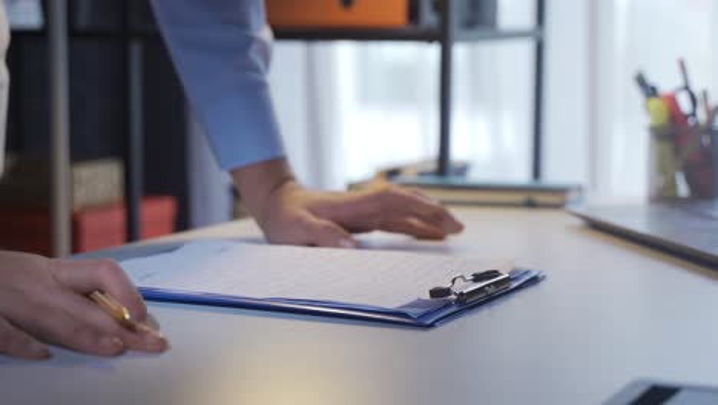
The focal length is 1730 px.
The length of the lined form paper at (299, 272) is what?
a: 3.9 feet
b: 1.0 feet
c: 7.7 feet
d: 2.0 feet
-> b
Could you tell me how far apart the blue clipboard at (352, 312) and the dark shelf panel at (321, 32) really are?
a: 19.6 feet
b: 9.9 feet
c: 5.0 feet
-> c
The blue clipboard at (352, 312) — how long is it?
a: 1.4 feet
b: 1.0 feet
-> b
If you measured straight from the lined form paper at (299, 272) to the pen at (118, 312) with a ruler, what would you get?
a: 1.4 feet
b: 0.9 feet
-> b
